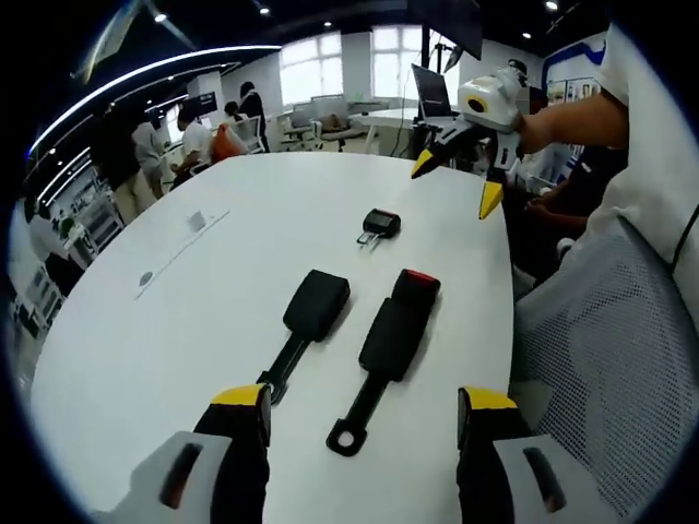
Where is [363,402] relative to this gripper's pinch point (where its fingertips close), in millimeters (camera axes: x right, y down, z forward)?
(-2, 52, 71)

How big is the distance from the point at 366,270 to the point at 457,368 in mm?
168

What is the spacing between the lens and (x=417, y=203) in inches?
17.38

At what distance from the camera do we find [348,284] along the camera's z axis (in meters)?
0.265

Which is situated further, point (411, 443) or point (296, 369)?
point (296, 369)

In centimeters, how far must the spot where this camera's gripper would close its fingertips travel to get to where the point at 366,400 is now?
8.8

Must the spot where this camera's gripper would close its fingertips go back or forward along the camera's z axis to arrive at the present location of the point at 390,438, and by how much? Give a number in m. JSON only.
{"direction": "forward", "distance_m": 0.048}

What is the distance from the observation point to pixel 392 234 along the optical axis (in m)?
0.359

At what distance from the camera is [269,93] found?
3.258 metres

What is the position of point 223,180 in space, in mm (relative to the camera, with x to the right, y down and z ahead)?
(-446, -318, 606)

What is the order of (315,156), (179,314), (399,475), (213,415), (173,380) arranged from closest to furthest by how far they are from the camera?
(213,415), (399,475), (173,380), (179,314), (315,156)

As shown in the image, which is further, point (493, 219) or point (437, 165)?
point (493, 219)

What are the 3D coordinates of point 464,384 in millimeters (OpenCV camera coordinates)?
(101, 104, 195)

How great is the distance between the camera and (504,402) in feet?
0.261

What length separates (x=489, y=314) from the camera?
0.253m

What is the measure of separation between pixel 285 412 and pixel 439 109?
103.8cm

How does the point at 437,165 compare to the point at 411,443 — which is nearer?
the point at 411,443

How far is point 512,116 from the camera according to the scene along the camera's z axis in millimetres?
187

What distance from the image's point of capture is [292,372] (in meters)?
0.207

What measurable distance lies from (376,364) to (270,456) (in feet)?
0.432

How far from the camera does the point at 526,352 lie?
0.227m

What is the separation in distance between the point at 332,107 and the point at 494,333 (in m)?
3.270

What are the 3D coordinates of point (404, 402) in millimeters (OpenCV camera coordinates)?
(39, 112, 188)

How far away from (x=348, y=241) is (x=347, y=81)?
4568 millimetres

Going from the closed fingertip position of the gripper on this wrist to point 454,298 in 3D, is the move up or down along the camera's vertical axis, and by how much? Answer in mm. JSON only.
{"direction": "up", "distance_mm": 34}

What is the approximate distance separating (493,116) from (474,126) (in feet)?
0.162

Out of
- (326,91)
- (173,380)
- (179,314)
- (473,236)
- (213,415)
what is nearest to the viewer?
(213,415)
